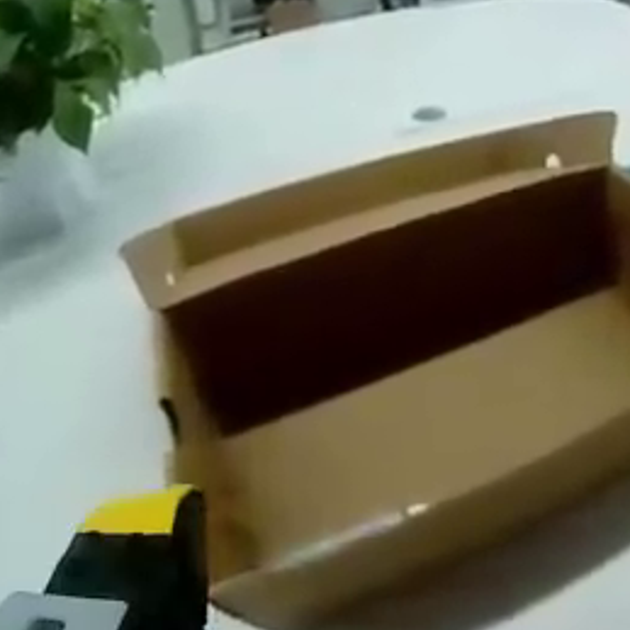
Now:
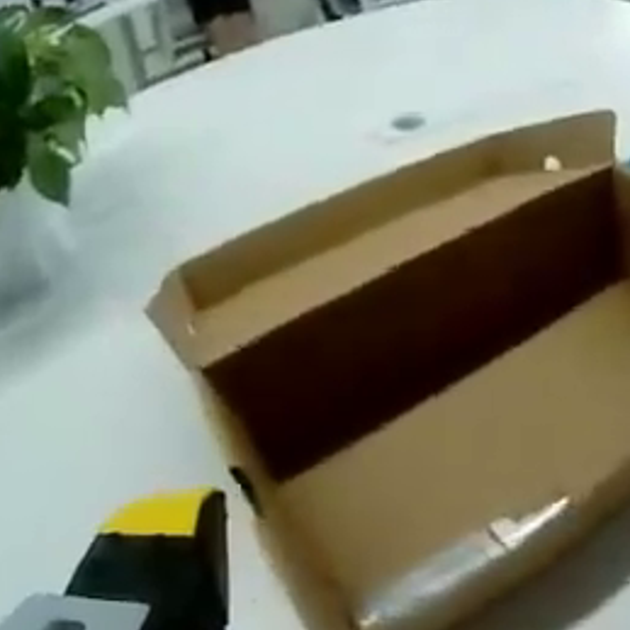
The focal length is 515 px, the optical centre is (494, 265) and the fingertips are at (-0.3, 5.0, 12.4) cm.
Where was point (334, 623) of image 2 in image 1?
[231, 571]
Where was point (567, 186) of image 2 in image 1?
[554, 180]
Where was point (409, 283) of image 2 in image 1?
[383, 256]
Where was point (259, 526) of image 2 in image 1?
[170, 453]
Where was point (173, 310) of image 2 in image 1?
[156, 258]
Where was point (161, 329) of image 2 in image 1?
[132, 269]
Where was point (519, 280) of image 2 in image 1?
[496, 270]
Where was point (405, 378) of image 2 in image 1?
[368, 351]
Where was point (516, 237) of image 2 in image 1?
[500, 226]
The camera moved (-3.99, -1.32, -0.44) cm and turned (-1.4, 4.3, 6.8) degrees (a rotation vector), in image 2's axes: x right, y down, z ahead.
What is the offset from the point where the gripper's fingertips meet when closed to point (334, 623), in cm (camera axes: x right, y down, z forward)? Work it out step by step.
Match in image 1: (231, 571)
Lens distortion: too large to triangulate
Estimated depth ~ 15.5 cm
Right of the camera ~ -6.1 cm
Down from the camera ~ 13.7 cm
Offset = (right, down, depth) - fingertips = (-6.1, 13.7, 15.5) - (-0.3, 5.0, 12.4) = (-5.8, 8.7, 3.1) cm
Between the fingers? no
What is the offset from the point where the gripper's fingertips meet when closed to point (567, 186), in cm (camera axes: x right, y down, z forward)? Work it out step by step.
Match in image 1: (554, 180)
Lens distortion: small
Corrected for the turn = (554, 180) rotated by (1.4, -4.3, -6.8) degrees = (504, 163)
Parallax in x = 504 - 567 = -63 px
Pixels from centre = 504 - 494 = 10 px
Depth = (focal length * move right - pixels from centre * move ahead) / parallax = (515 * (-3.99) - 10 * (-0.44)) / (-63) = (-2054.85 - (-4.4)) / (-63) = -2050.45 / (-63) = 32.5 cm
Right of the camera = (x - centre x) * depth / focal length = (567 - 494) * 32.5 / 515 = 4.6 cm
Down from the camera = (y - centre y) * depth / focal length = (186 - 265) * 32.5 / 515 = -5.0 cm
Offset = (right, down, depth) - fingertips = (4.6, -5.0, 32.5) - (-0.3, 5.0, 12.4) = (4.9, -10.0, 20.1) cm
Between the fingers? no
